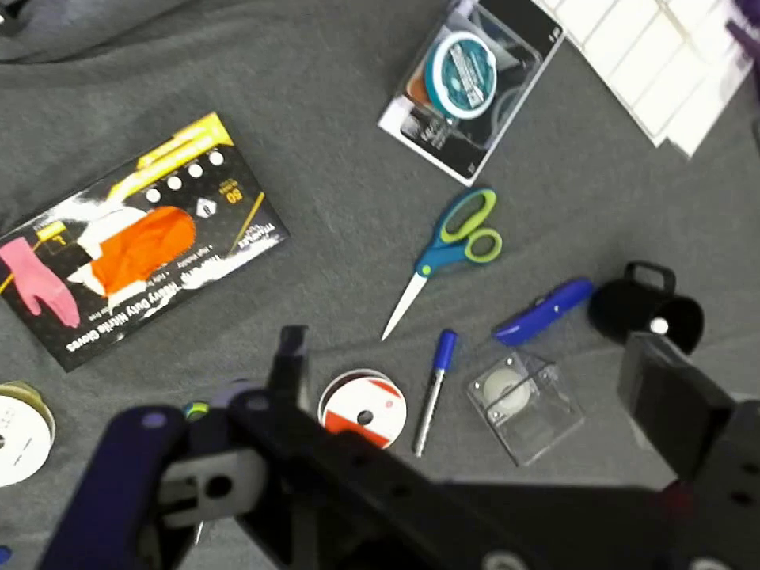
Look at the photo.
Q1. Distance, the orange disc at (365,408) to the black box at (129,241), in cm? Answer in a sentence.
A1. Measured in 3D, the distance from the orange disc at (365,408) to the black box at (129,241) is 31.5 cm.

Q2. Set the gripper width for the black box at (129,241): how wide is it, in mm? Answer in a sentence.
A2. Edge to edge, the black box at (129,241) spans 126 mm.

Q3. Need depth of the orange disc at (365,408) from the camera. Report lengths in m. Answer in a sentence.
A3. Relative to the camera, the orange disc at (365,408) sits at a depth of 0.666 m.

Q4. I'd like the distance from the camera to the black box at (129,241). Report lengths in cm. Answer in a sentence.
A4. Along the camera's viewing axis, the black box at (129,241) is 51.2 cm out.

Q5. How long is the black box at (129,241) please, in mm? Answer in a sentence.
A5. In the real world, the longest dimension of the black box at (129,241) is about 241 mm.

